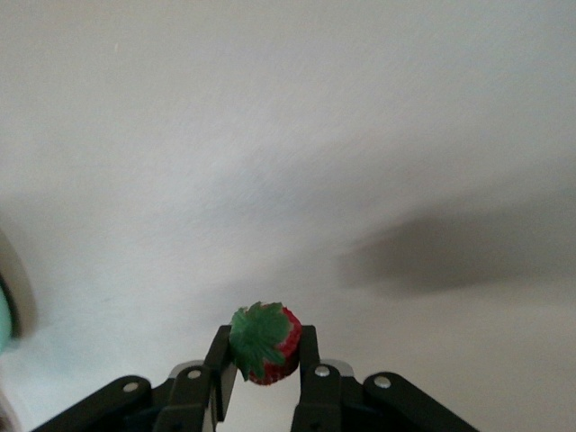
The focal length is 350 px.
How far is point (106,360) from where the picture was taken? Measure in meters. 0.350 m, roughly.
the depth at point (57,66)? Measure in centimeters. 24.0 cm, roughly.
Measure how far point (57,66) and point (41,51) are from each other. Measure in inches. Approximately 0.6 in.
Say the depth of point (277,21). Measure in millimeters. Approximately 167 mm.
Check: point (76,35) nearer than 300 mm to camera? Yes
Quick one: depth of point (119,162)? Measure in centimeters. About 24.6 cm.
